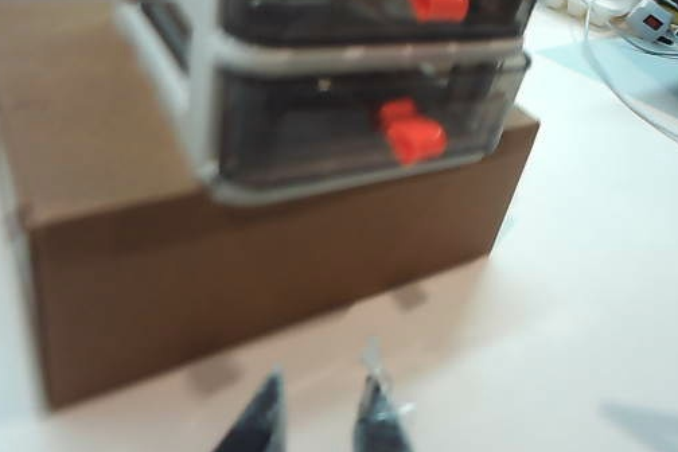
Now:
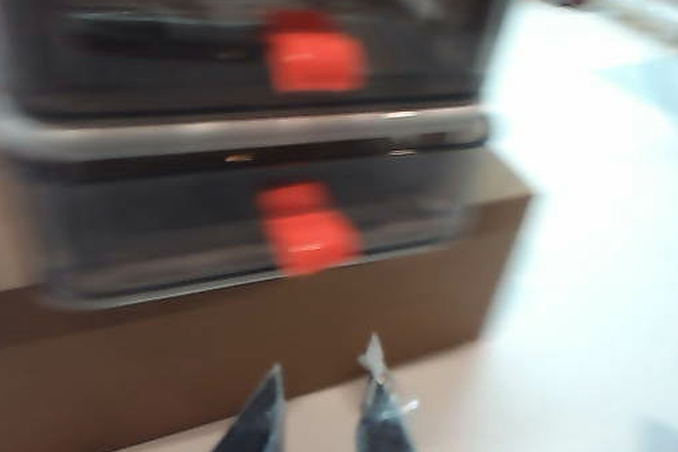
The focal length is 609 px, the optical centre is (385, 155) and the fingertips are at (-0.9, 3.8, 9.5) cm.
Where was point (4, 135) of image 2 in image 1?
[225, 56]
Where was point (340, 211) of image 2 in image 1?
[433, 120]
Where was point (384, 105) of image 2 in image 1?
[464, 40]
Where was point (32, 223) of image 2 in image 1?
[217, 130]
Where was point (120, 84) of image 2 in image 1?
[296, 19]
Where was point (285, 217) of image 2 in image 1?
[398, 122]
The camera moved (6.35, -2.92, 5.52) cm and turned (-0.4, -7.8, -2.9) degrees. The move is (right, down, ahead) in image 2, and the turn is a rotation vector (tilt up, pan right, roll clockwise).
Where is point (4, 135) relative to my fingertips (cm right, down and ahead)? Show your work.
Match in image 1: (225, 56)
Lens distortion: small
Without the rotation = (225, 56) rotated by (0.4, 7.8, 2.9) degrees = (316, 48)
Disparity in x = 316 − 4 = 312 px
Pixels from centre = 316 − 385 = -69 px
Depth = (focal length × move right − pixels from centre × move ahead) ÷ disparity = (609 × 6.35 − (-69) × 5.52) ÷ 312 = (3867.15 − (-380.88)) ÷ 312 = 4248.03 ÷ 312 = 13.6 cm
Right of the camera = (x − centre x) × depth ÷ focal length = (4 − 385) × 13.6 ÷ 609 = -8.5 cm
Down from the camera = (y − centre y) × depth ÷ focal length = (135 − 155) × 13.6 ÷ 609 = -0.4 cm
Offset = (right, down, depth) − fingertips = (-8.5, -0.4, 13.6) − (-0.9, 3.8, 9.5) = (-7.6, -4.2, 4.1) cm
Is that point where the fingertips would close? no
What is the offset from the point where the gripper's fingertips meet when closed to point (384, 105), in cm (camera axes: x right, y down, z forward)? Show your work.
Match in image 1: (464, 40)
Lens distortion: small
Without the rotation = (464, 40) rotated by (0.4, 7.8, 2.9) degrees = (557, 39)
Disparity in x = 557 − 384 = 173 px
Pixels from centre = 557 − 385 = 172 px
Depth = (focal length × move right − pixels from centre × move ahead) ÷ disparity = (609 × 6.35 − 172 × 5.52) ÷ 173 = (3867.15 − 949.44) ÷ 173 = 2917.71 ÷ 173 = 16.9 cm
Right of the camera = (x − centre x) × depth ÷ focal length = (384 − 385) × 16.9 ÷ 609 = 0.0 cm
Down from the camera = (y − centre y) × depth ÷ focal length = (105 − 155) × 16.9 ÷ 609 = -1.4 cm
Offset = (right, down, depth) − fingertips = (0.0, -1.4, 16.9) − (-0.9, 3.8, 9.5) = (0.9, -5.2, 7.4) cm
Is that point where the fingertips would close? no
